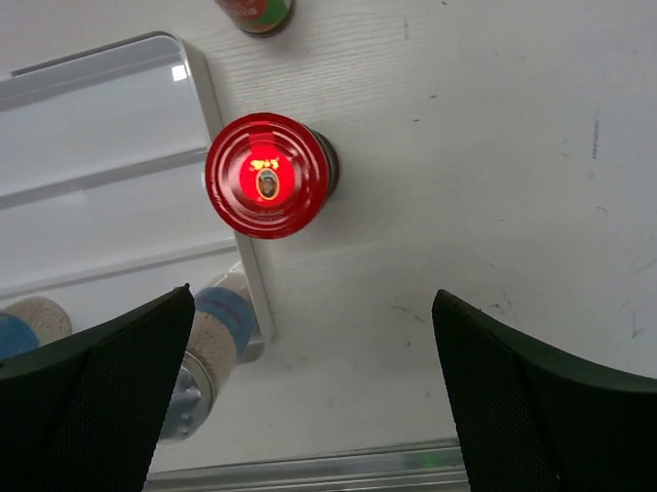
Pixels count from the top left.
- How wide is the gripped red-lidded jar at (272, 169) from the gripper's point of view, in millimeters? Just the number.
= 65
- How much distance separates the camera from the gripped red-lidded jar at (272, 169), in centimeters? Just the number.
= 20.9
